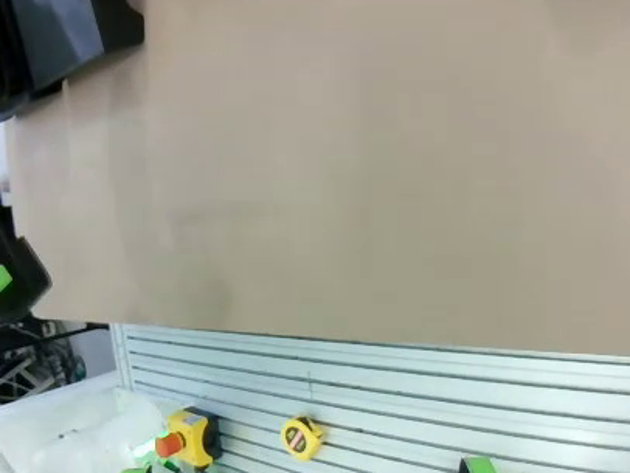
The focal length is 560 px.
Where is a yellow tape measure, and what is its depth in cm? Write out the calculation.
Location: (300, 435)
Endpoints: (285, 423), (315, 450)
Size in pixels = √((315 - 285)² + (450 - 423)²) = 40 px
Real size ≈ 5.8 cm
Depth = focal length × real size / size in pixels = 560 × 5.8 / 40 = 81.2 cm
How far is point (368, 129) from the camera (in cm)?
46.5
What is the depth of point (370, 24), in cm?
43.8
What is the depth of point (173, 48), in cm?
60.4
